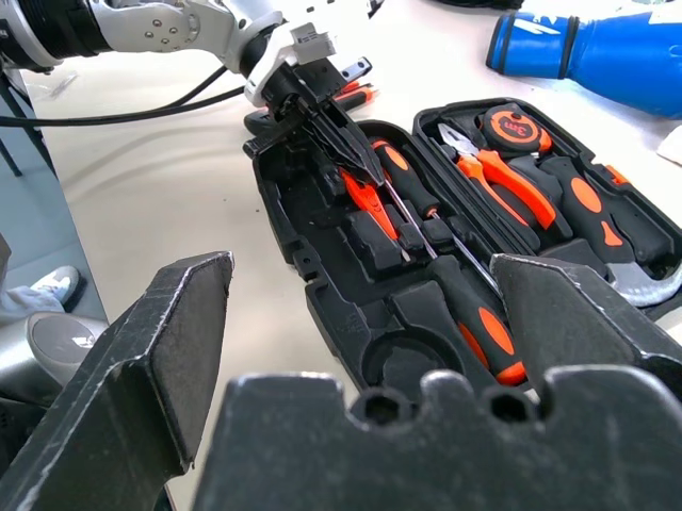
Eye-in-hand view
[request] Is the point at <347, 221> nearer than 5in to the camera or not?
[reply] No
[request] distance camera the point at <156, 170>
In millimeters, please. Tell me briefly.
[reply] Seen from the camera, the point at <156, 170> lies at a depth of 338mm.
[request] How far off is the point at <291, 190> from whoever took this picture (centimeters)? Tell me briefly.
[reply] In camera coordinates, the point at <291, 190> has a depth of 32.5cm.
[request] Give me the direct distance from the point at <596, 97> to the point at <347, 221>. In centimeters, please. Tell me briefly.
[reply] Straight-line distance, the point at <596, 97> to the point at <347, 221>: 36.2cm.
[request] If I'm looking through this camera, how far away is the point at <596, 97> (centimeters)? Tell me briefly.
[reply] The depth of the point at <596, 97> is 46.4cm.
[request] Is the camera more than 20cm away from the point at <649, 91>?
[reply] Yes
